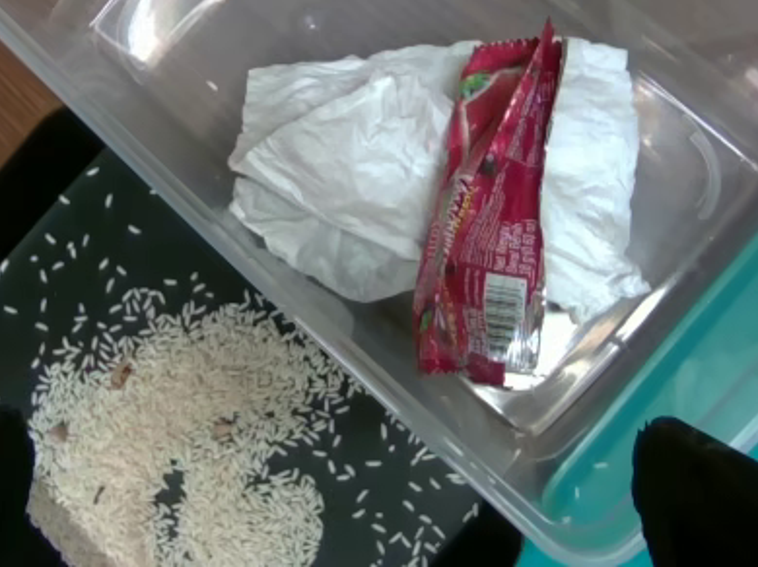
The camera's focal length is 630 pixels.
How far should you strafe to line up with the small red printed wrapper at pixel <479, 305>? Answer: right 5.4cm
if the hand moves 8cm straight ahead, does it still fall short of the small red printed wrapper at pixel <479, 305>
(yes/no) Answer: yes
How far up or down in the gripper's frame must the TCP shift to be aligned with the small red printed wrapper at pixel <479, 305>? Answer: down 6.2cm
